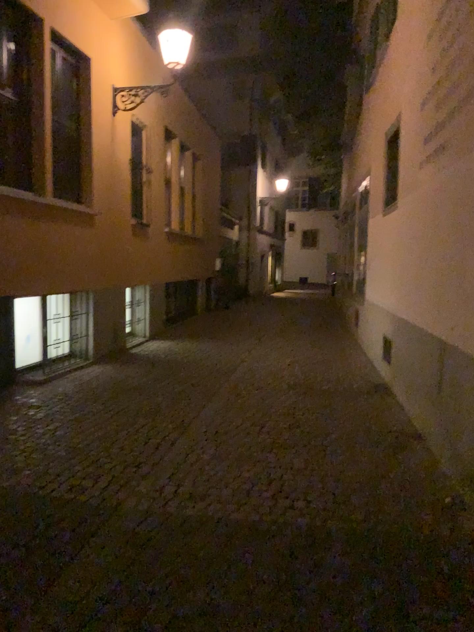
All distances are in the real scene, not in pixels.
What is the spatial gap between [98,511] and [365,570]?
1603mm

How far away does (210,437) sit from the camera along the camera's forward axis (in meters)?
4.50

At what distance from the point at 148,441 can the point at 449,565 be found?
2515mm

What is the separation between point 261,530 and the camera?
3004 mm

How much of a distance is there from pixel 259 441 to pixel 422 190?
252 centimetres

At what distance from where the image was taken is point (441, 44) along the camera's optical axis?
13.1ft

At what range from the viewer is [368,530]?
9.76ft

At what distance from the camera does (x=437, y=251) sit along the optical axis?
404 cm

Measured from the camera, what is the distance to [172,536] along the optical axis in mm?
2955

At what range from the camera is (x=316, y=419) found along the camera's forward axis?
4984 mm

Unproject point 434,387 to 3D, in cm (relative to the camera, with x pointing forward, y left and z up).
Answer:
(404, -153, -60)

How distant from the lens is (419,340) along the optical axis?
4430mm

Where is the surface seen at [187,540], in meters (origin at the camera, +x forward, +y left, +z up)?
(2.89, 0.27, -1.28)

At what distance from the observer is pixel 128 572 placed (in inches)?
102

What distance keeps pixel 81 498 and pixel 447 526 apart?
2211mm

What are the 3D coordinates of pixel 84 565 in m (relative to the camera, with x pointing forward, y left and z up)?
(2.64, 0.77, -1.29)

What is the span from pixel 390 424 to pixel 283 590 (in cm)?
265
